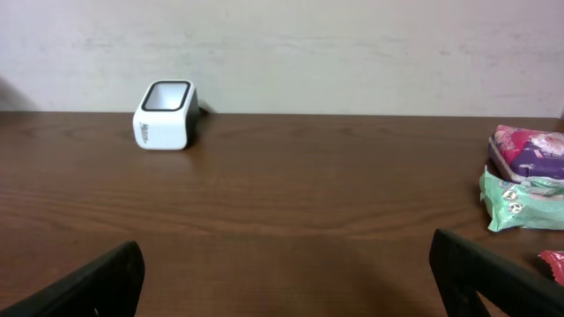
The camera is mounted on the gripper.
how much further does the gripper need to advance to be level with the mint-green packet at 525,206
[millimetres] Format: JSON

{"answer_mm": 191}

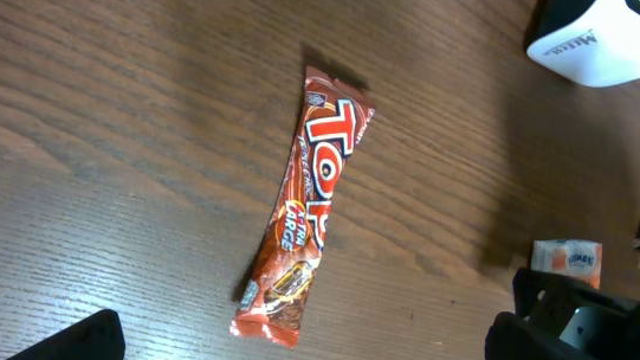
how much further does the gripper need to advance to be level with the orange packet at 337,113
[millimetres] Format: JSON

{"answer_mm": 152}

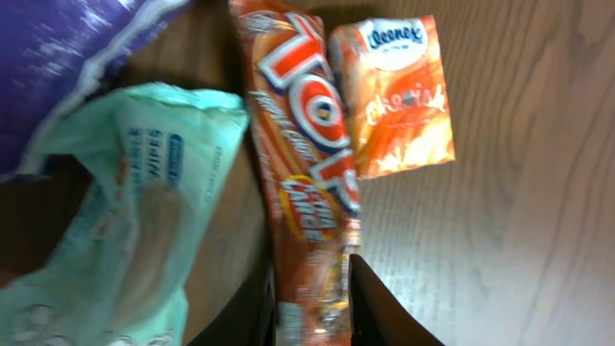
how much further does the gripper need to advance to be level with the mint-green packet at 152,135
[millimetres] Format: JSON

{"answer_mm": 31}

